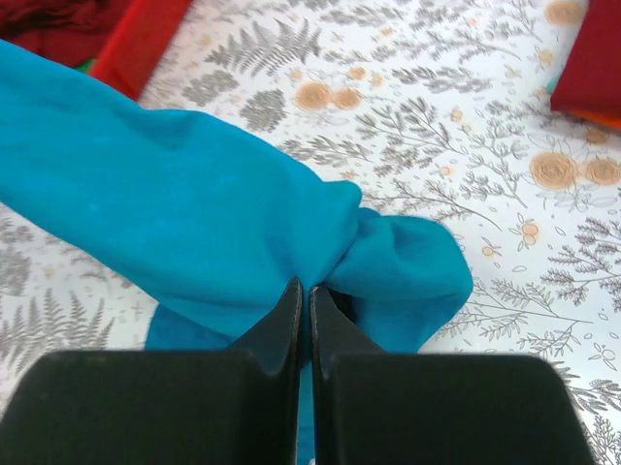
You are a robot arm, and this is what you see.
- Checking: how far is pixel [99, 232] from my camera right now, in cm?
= 17.6
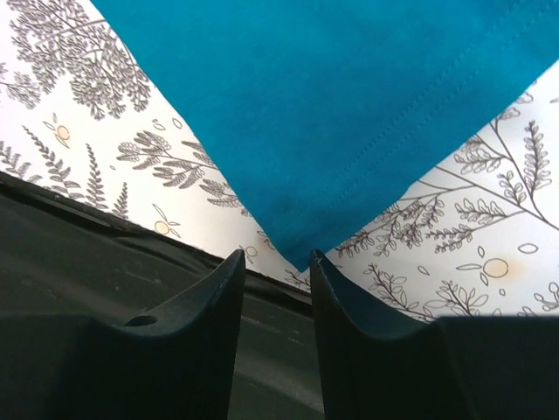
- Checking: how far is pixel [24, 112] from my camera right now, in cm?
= 18.5
